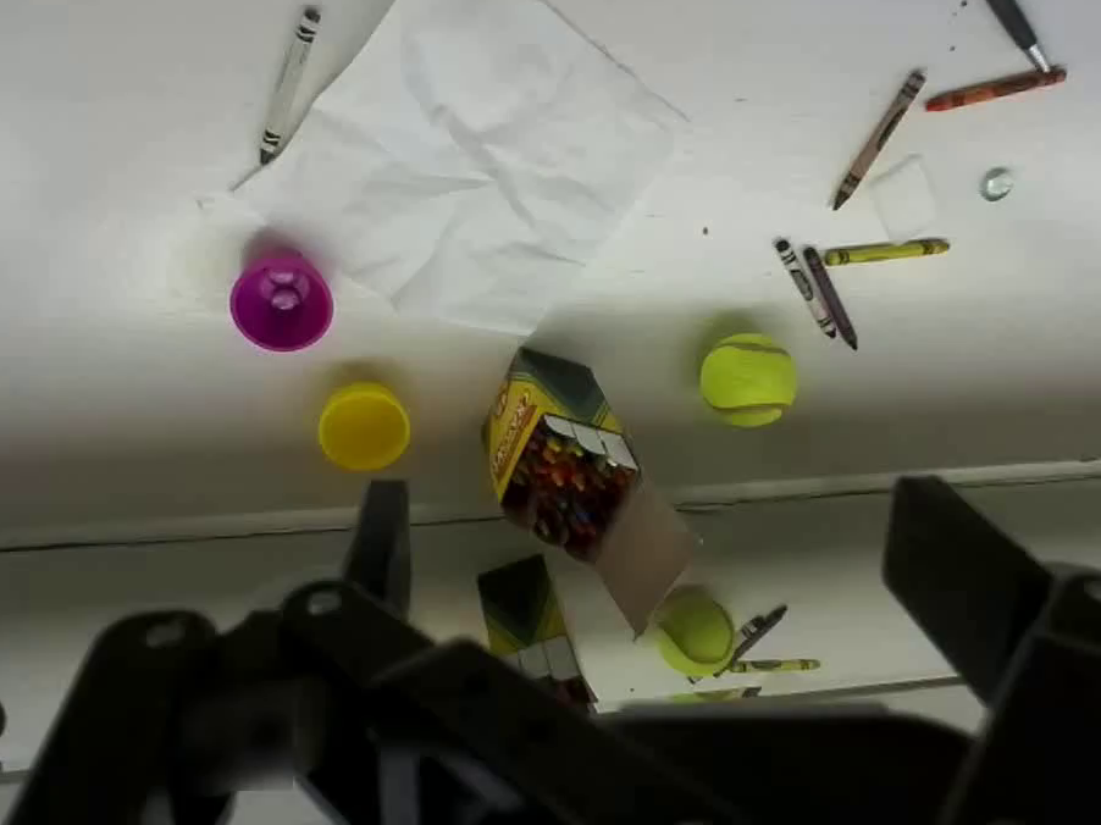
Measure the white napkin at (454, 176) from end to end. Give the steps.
True size ≈ 19.8 cm
Opposite edges: (365, 286), (575, 31)
Size in pixels = √((575 − 365)² + (286 − 31)²) = 330 px
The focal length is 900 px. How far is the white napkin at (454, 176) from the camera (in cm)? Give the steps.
Depth = focal length × true size / size in pixels = 900 × 19.8 / 330 = 54.0 cm
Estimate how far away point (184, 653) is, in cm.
10.3
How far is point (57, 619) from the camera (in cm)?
64.3
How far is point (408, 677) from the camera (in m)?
0.09
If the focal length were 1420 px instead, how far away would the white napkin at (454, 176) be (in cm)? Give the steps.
Depth = focal length × true size / size in pixels = 1420 × 19.8 / 330 = 85.2 cm
